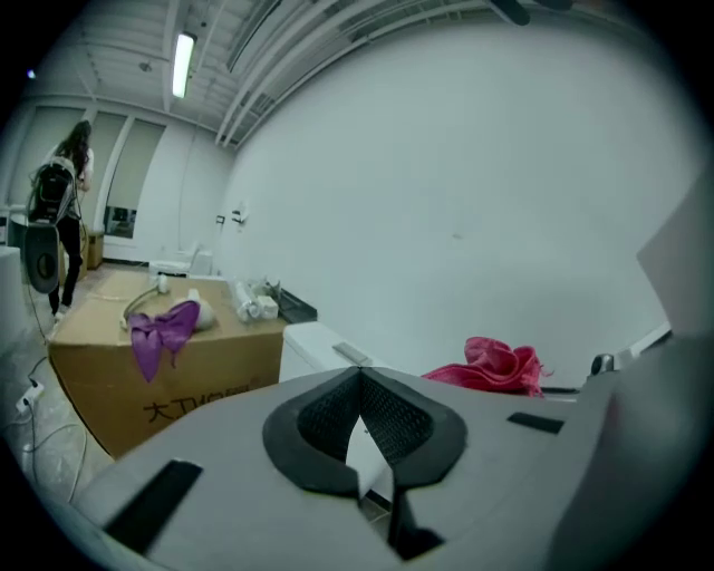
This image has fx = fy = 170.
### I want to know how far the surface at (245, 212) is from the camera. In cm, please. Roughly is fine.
130 cm

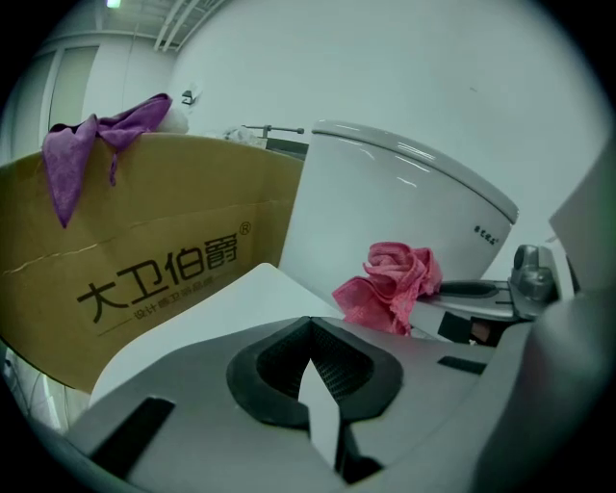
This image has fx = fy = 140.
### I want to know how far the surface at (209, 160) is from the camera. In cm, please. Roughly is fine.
19 cm

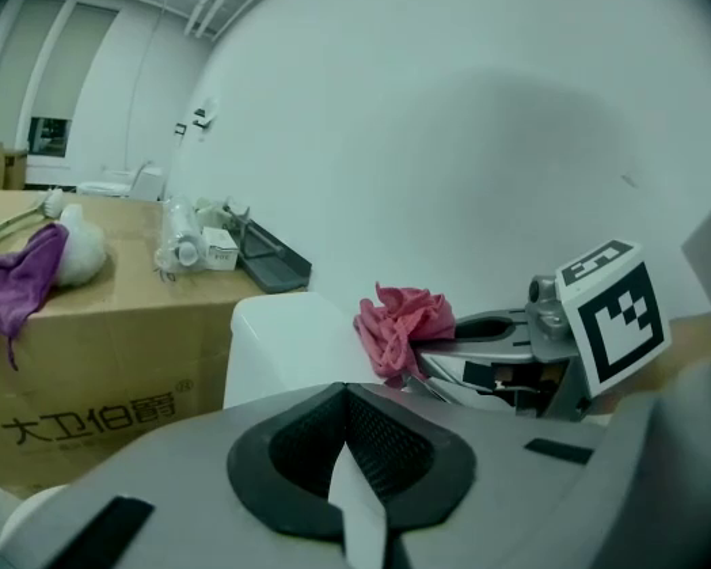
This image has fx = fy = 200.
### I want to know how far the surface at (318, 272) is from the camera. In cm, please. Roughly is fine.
40 cm

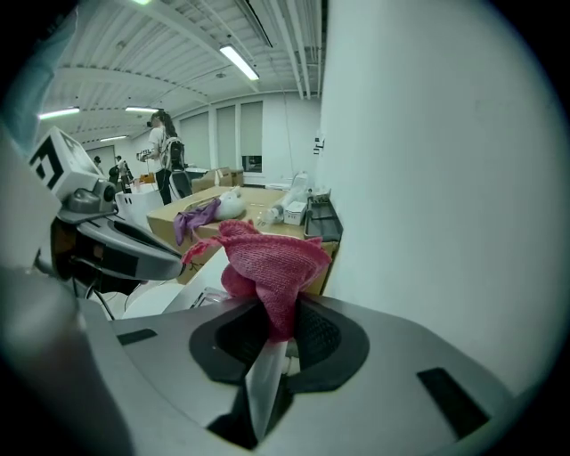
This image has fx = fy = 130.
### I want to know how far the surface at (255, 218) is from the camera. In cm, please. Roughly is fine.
49 cm

